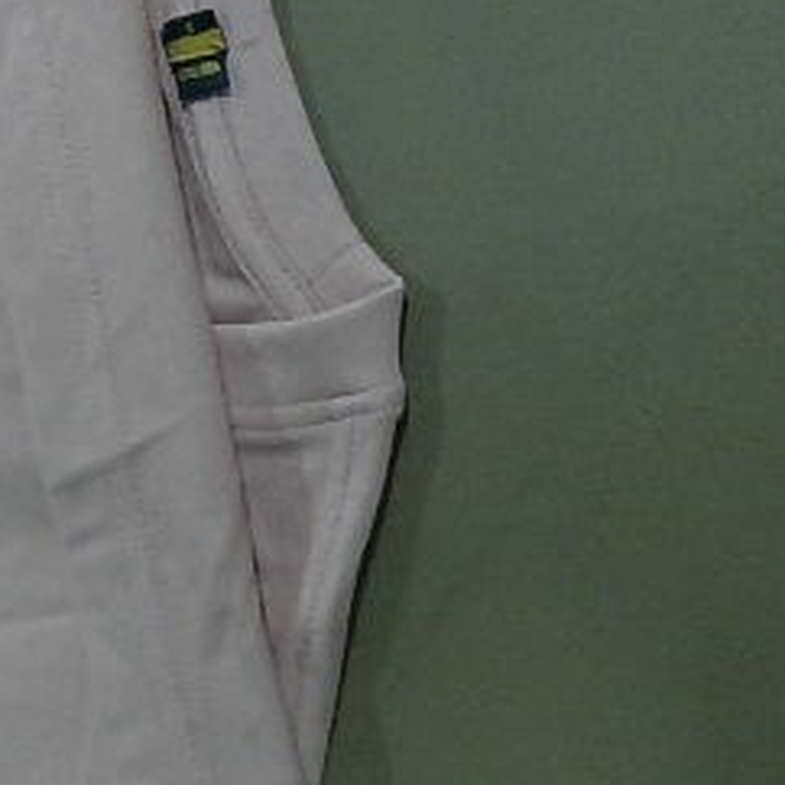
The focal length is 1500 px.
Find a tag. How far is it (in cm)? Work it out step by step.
Position in the image: (199, 53)
Opposite edges: (187, 14), (208, 96)
Size in pixels = sqrt((208 - 187)^2 + (96 - 14)^2) = 85 px
Physical size: about 1.7 cm
Distance = focal length * physical size / size in pixels = 1500 * 1.7 / 85 = 30.0 cm
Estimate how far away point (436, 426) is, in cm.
28.3
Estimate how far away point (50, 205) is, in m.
0.304
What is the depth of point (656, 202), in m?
0.278
